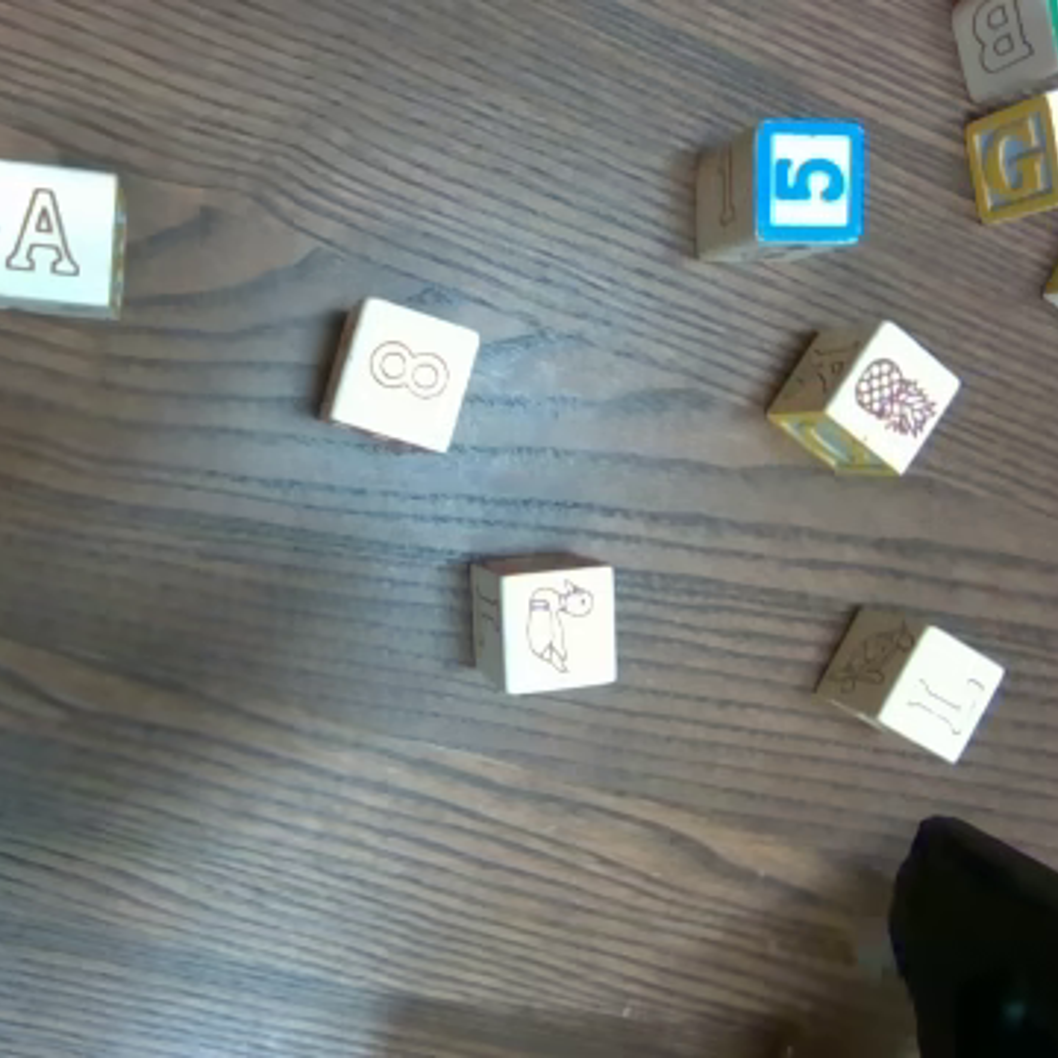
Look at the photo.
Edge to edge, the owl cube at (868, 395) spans 39mm.
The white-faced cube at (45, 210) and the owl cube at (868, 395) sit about 209mm from each other.
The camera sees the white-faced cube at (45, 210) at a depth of 209mm.
